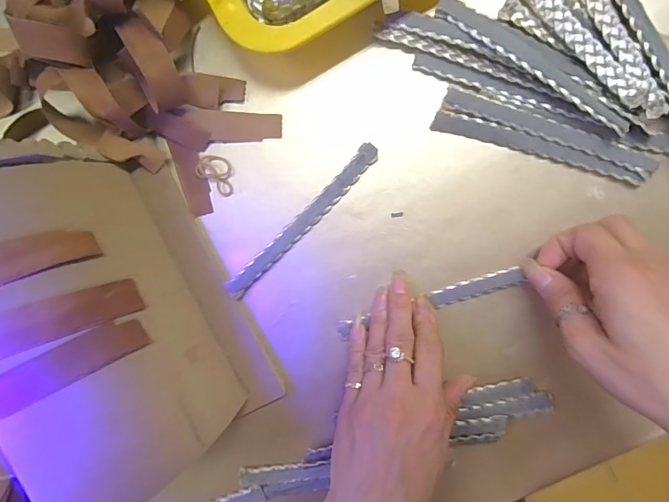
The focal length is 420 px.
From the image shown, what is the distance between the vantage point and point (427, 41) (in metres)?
0.280

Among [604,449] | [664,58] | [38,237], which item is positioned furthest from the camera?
[604,449]

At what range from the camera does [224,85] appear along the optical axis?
28.4cm

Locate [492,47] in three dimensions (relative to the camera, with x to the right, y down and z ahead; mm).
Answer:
(98, -127, 271)

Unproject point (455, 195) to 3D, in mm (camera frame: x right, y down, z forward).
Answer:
(82, -37, 290)

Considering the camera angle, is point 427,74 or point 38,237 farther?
point 427,74

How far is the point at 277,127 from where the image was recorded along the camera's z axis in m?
0.293

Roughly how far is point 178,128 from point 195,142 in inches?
0.55

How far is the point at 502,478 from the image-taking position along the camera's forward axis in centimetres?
30.4

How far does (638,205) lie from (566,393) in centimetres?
13.4

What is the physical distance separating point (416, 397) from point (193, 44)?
10.90 inches

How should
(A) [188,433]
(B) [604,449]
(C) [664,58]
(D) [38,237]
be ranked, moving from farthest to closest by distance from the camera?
(B) [604,449]
(C) [664,58]
(A) [188,433]
(D) [38,237]

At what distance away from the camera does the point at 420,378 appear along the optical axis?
25.4cm

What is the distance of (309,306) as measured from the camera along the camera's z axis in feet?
0.976

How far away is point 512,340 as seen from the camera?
0.965ft

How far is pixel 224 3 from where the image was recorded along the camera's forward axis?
249mm

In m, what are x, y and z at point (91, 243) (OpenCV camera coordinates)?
(-0.136, -0.004, 0.227)

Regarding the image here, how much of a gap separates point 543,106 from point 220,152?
0.712 ft

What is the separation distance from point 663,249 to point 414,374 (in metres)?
0.185

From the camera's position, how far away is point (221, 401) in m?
0.258

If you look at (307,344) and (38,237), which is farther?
(307,344)

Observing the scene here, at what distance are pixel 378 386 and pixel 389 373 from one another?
10 mm

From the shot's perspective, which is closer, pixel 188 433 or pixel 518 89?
pixel 188 433
